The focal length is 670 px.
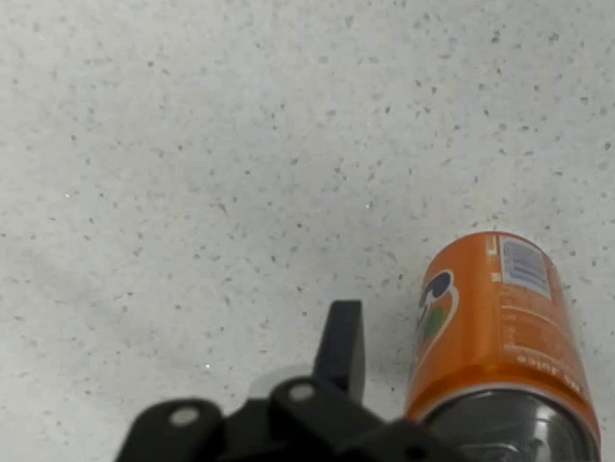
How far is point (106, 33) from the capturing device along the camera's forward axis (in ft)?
0.911

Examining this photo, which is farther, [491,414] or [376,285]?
[376,285]

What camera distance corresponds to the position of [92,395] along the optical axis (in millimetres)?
344

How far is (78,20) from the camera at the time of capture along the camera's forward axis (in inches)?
10.95

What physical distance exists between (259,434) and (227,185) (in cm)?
18.6

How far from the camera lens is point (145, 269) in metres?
0.314

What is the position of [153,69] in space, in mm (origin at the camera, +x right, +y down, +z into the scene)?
(-60, -64, 280)

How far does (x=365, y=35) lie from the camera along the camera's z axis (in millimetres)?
257

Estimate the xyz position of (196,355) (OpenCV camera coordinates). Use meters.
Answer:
(-0.051, 0.059, 0.325)

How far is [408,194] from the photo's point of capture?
0.276 m

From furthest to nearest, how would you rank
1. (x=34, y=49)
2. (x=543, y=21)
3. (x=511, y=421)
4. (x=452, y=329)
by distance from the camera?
(x=34, y=49) > (x=543, y=21) > (x=452, y=329) > (x=511, y=421)

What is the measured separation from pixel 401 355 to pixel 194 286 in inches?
3.89

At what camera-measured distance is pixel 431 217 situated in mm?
277

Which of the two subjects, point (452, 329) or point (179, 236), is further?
point (179, 236)

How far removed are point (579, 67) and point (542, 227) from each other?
66 millimetres

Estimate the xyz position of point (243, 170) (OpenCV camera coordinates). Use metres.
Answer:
(-0.026, -0.025, 0.287)

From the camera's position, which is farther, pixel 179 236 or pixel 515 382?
pixel 179 236

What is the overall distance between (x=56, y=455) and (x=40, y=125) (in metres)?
0.171

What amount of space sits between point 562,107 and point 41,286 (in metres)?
0.244

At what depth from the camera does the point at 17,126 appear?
30.1 cm

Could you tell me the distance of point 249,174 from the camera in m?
0.287

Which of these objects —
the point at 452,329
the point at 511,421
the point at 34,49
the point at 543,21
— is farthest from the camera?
the point at 34,49

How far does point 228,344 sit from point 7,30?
15.7 cm
